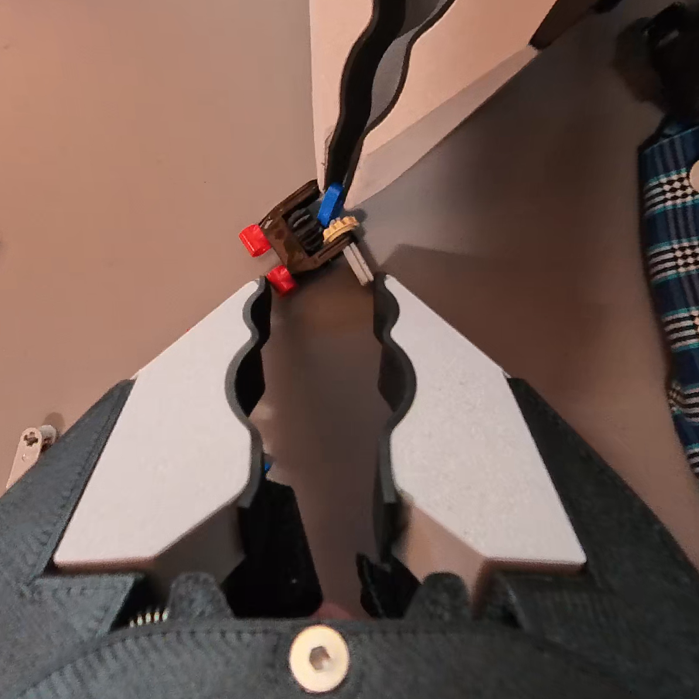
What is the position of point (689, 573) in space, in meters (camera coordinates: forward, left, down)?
(0.065, -0.043, 0.029)

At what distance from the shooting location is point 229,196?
157 mm

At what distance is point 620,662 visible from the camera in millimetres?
56

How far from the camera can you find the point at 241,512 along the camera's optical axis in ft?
0.230

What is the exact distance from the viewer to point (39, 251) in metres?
0.158

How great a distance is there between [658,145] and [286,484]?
15.3cm

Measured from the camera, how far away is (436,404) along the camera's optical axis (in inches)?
3.49

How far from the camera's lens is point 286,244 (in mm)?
147

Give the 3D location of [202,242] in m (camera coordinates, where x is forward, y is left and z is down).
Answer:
(0.157, 0.051, -0.037)

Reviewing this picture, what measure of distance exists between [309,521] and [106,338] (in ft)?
0.299

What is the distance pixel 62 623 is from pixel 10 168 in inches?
6.59

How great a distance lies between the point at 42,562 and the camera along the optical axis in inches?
2.39

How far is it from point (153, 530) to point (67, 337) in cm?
11.9

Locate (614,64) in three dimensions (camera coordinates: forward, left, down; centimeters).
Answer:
(15.5, -8.5, -9.3)

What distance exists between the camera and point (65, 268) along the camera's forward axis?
6.20 inches

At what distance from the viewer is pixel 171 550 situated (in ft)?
0.207
